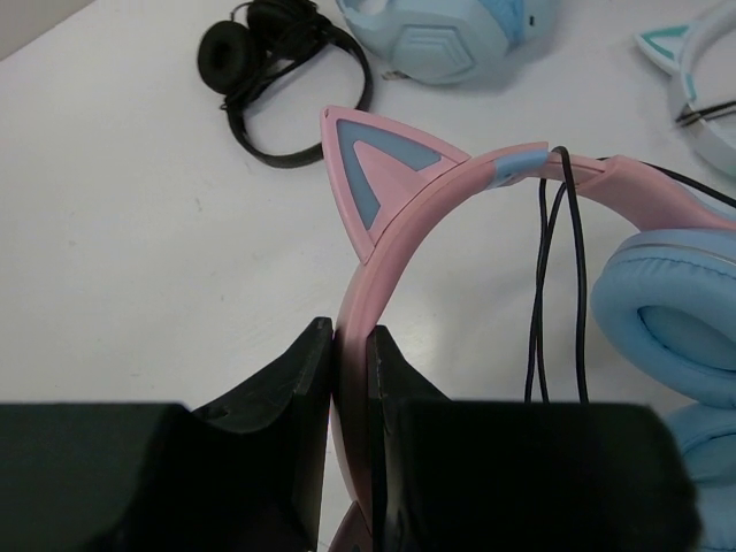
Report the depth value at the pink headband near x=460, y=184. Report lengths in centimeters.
14.4 centimetres
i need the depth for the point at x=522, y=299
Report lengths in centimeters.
37.8 centimetres
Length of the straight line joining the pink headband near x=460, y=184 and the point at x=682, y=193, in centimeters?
9.2 centimetres
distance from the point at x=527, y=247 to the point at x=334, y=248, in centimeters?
17.1 centimetres
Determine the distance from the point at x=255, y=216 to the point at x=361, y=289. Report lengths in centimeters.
33.7 centimetres
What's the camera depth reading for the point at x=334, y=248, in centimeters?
42.1 centimetres
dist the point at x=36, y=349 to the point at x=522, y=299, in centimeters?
48.7 centimetres
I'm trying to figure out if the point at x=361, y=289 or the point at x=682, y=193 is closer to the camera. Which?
the point at x=361, y=289
